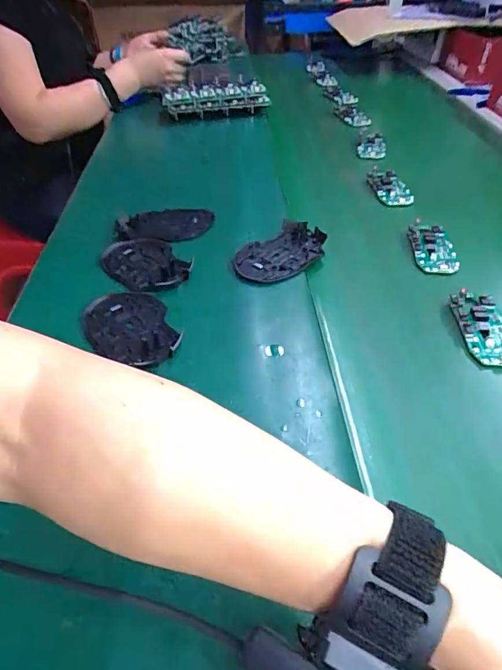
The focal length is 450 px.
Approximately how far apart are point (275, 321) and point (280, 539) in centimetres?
26.8

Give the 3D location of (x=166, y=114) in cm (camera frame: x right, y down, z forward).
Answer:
(-15.8, -41.2, 84.1)

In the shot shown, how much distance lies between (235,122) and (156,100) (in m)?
0.16

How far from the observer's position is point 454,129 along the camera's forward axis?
0.74 meters

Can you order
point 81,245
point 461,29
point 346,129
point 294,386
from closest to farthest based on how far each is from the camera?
1. point 294,386
2. point 346,129
3. point 461,29
4. point 81,245

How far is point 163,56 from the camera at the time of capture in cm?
87.0

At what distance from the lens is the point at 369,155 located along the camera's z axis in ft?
2.26

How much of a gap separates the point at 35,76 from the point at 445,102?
76.4 centimetres

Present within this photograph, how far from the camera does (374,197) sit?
598mm

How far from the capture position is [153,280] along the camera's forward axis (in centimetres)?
46.8

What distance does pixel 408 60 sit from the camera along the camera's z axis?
3.745ft

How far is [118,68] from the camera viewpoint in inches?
39.92

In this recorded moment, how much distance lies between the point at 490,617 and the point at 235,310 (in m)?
0.32

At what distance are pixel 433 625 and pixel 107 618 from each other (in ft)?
0.57

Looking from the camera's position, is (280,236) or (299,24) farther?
(299,24)

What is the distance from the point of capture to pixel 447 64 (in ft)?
3.12

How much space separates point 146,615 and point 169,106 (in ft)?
2.68

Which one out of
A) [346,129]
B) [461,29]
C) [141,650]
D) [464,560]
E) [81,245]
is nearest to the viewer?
[464,560]

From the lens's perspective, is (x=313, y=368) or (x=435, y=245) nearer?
(x=313, y=368)

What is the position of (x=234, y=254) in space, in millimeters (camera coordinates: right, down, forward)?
(-18, -87, 489)

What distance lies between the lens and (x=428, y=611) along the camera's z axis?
6.12 inches

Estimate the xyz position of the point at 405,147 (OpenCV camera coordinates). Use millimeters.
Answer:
(254, -309, 741)

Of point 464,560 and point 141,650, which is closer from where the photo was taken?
point 464,560
